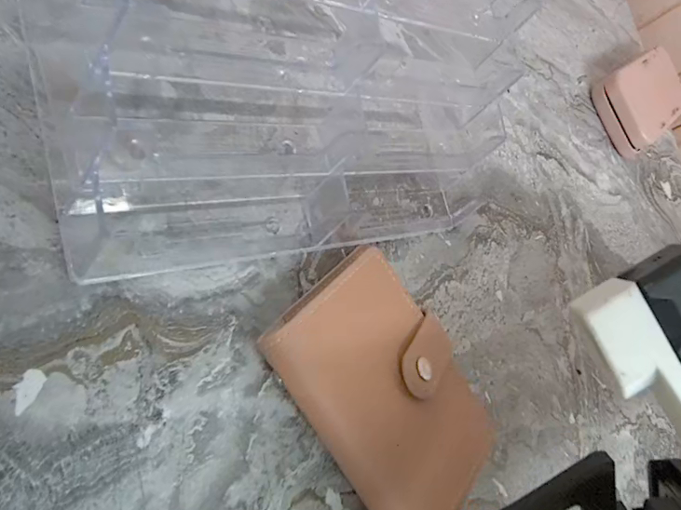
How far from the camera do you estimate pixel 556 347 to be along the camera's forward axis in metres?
0.378

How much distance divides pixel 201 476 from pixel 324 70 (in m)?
0.185

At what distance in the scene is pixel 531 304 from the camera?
0.373 meters

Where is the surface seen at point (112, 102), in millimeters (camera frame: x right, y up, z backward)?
(-83, 55, -251)

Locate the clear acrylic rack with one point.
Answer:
[250,61]

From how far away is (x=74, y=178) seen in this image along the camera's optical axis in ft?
0.773

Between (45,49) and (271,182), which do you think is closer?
(45,49)

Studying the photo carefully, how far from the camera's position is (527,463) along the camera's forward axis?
1.097ft

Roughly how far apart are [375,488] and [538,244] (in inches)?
7.99

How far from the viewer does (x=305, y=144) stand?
300mm

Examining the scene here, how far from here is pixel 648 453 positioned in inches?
16.06

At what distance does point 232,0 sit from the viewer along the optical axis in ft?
0.977

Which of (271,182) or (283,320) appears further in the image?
(271,182)

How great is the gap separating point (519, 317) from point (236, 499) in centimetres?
19.3

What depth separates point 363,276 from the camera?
0.278 meters

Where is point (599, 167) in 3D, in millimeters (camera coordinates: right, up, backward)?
(212, 66, -479)

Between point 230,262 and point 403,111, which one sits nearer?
point 230,262

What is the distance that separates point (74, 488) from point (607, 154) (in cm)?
43.9
